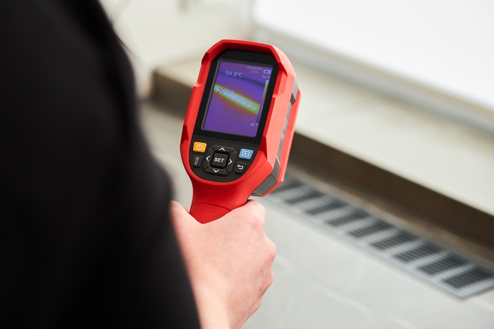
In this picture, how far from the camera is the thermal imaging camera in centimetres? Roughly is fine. 55 centimetres
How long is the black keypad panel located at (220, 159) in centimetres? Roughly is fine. 5 centimetres
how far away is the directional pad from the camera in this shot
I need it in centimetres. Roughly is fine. 54 centimetres
